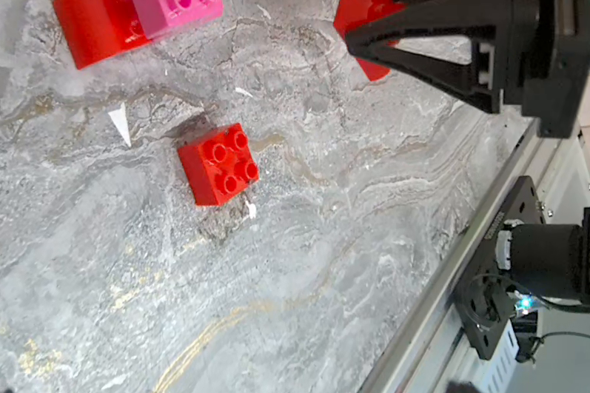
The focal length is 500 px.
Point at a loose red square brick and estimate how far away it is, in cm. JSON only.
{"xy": [220, 163], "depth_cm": 25.4}
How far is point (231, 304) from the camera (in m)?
0.269
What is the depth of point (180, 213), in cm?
25.6
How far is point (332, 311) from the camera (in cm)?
31.9
